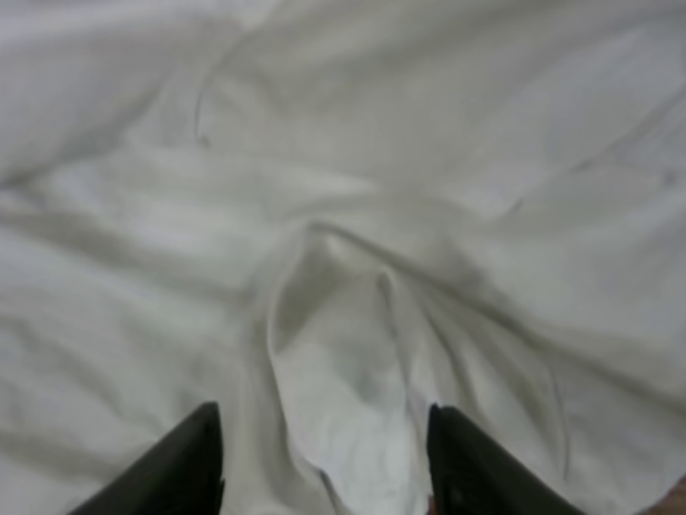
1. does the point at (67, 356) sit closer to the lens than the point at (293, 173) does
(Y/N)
N
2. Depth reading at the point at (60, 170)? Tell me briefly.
16.6 cm or so.
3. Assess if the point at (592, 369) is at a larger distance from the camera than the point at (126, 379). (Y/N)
N
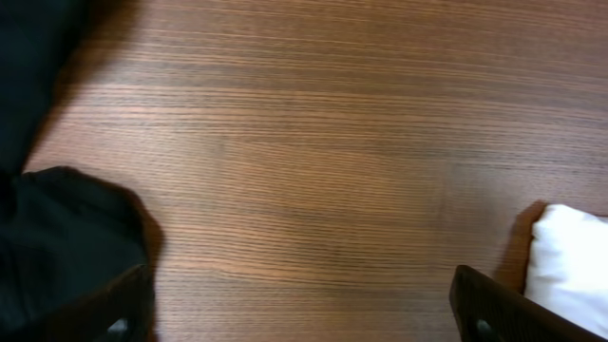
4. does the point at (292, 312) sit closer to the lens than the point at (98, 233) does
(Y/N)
N
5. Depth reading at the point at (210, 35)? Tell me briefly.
20.1 cm or so.
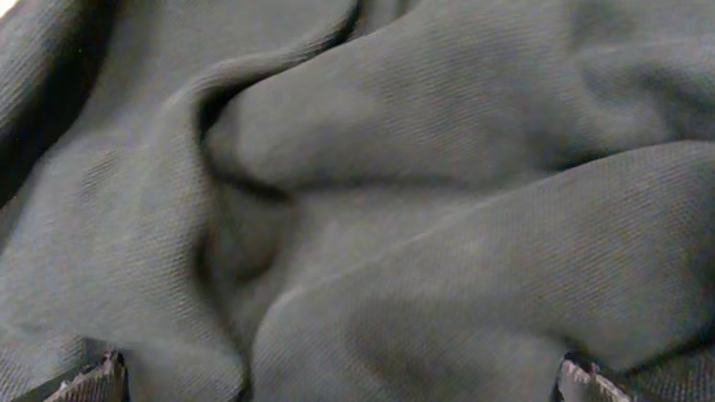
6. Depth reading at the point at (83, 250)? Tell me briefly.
9.9 cm or so.
